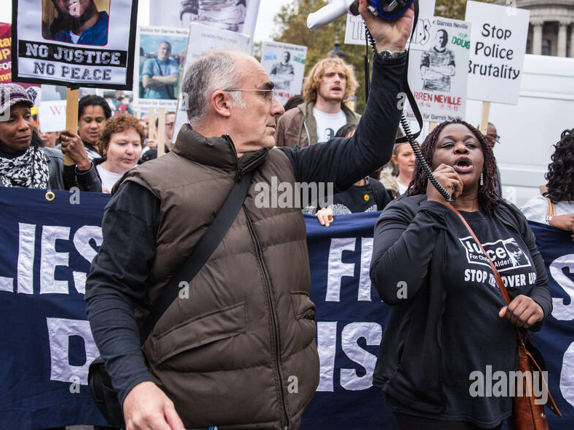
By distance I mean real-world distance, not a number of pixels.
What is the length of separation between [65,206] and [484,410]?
7.50 feet

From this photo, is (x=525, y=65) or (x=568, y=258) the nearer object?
(x=568, y=258)

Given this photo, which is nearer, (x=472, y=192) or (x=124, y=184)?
(x=124, y=184)

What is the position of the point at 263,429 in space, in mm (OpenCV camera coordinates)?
(-67, 620, 1827)

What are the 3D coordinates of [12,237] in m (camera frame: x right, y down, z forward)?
(-1.40, 0.12, 3.26)

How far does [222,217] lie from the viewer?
180cm

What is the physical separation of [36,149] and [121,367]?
2.46m

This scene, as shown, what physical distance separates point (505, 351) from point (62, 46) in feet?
9.09

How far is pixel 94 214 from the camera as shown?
3.38m

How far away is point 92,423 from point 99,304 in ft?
6.26

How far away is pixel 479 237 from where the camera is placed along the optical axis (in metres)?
2.47

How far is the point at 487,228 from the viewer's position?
2516mm

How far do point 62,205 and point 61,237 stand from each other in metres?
0.17

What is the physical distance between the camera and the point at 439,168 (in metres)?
2.41

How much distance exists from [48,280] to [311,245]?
138 cm

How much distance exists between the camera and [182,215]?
1.76 meters

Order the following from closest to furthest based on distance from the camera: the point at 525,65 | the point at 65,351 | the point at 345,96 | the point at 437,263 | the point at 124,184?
the point at 124,184, the point at 437,263, the point at 65,351, the point at 345,96, the point at 525,65

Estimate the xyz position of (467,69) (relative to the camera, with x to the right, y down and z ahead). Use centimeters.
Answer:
(149, -121, 530)

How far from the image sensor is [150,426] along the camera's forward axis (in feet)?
4.92

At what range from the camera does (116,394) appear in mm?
1706

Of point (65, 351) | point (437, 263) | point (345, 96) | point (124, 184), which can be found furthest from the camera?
point (345, 96)

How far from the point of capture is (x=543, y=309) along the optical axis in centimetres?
239

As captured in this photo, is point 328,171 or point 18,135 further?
point 18,135
